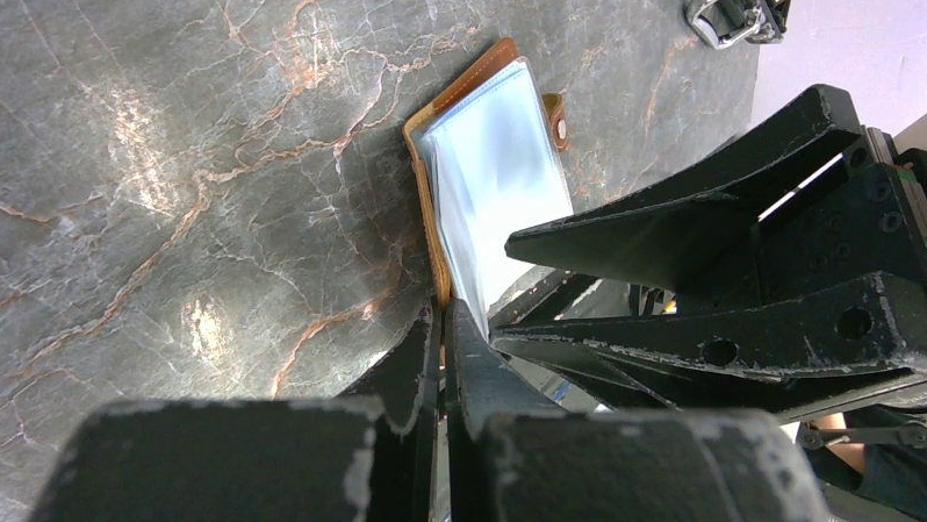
Q1. distance gripper fingertips→the leather cover at (495, 59) (m)? Just the number.
A1. 0.127

